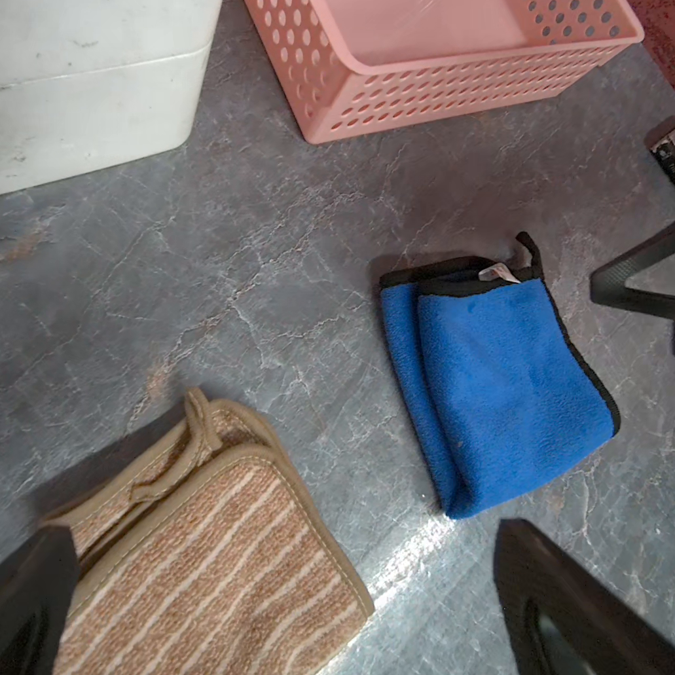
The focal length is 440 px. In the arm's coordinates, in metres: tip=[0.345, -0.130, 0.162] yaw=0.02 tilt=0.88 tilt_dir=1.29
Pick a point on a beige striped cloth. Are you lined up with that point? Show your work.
Beige striped cloth: at (221, 595)
Going straight down, the gripper lands at: (192, 504)
Offset right in the picture ≈ 0.017 m
Offset up in the picture ≈ -0.037 m
Picture right, in the arm's axes = (cos(yaw), sin(yaw)) = (cos(0.02), sin(0.02)) = (1.000, 0.020)
Picture up, in the arm's axes = (-sin(yaw), cos(yaw)) = (-0.020, 1.000)
Move = offset right × picture right + offset up × picture up = 0.017 × (1.000, 0.020) + (-0.037) × (-0.020, 1.000) = (0.018, -0.037) m
New position = tip + move = (0.345, -0.130) + (0.018, -0.037) = (0.363, -0.167) m
Distance to move = √(0.018² + (-0.037)²) = 0.041 m
Lined up (within 0.02 m)? 0.041 ≥ 0.02, so no
